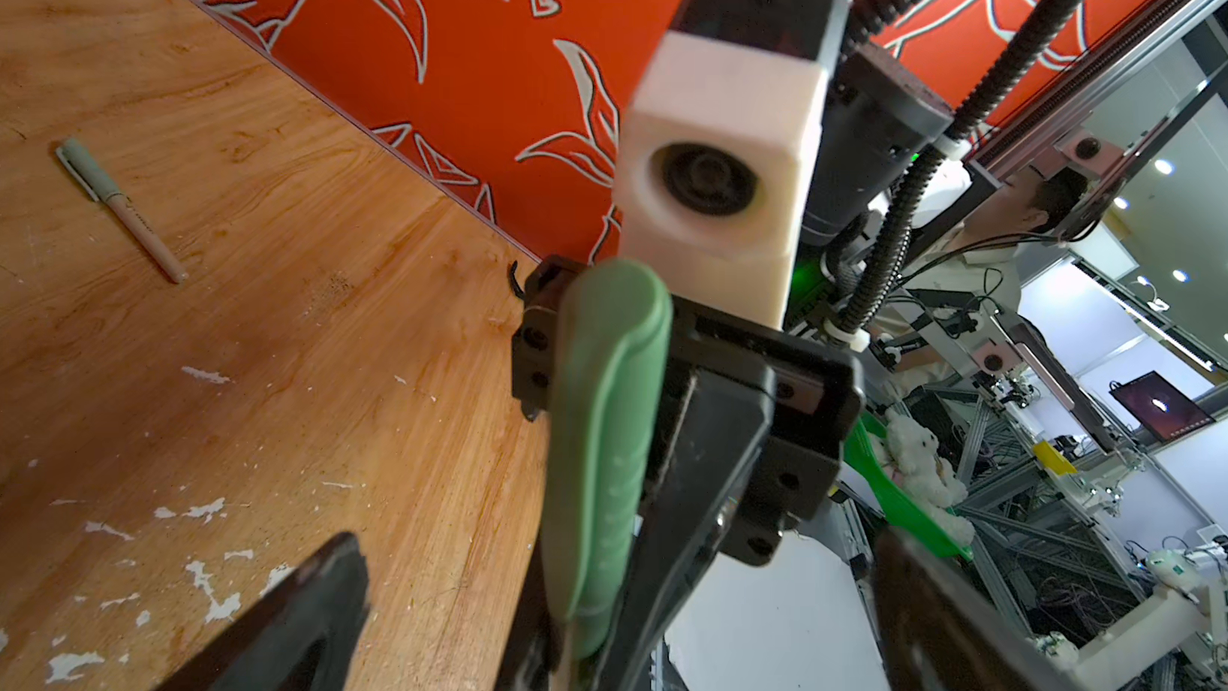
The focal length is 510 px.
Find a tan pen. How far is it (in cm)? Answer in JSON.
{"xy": [76, 158], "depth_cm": 38.3}
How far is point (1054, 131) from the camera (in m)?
0.630
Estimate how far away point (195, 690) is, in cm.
6.2
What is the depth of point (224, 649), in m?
0.068
